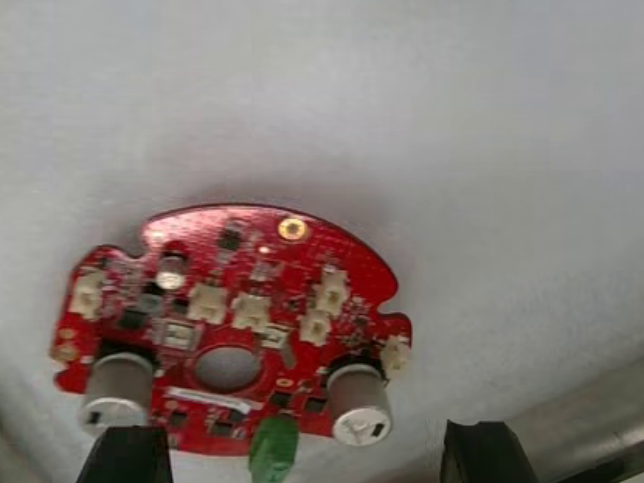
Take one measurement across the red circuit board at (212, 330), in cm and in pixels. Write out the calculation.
Actual span ~ 9.3 cm
Endpoints: (56, 330), (410, 330)
Span in pixels = 410 - 56 = 354 px
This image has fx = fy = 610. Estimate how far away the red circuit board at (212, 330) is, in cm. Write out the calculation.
Depth = focal length * actual span / span in pixels = 610 * 9.3 / 354 = 16.0 cm
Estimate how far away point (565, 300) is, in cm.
18.5
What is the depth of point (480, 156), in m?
0.164
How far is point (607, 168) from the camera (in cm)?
17.0
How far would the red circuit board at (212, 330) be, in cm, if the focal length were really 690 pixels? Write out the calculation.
Depth = focal length * actual span / span in pixels = 690 * 9.3 / 354 = 18.1 cm
